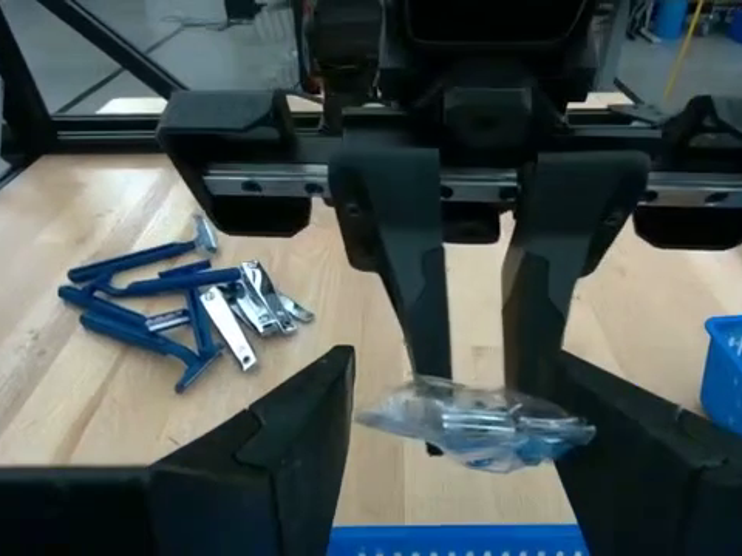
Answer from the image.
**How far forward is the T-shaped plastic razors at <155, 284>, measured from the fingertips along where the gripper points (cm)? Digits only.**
25.7

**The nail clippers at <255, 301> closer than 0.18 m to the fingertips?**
no

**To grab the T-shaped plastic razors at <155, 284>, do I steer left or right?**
left

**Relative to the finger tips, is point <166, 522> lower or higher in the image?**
lower

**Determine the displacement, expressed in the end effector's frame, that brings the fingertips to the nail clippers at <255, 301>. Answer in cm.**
11.2 left, 8.7 down, 24.0 forward

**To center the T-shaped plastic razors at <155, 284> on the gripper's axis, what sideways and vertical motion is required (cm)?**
19.3 left, 8.0 down

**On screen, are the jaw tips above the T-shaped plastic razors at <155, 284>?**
no

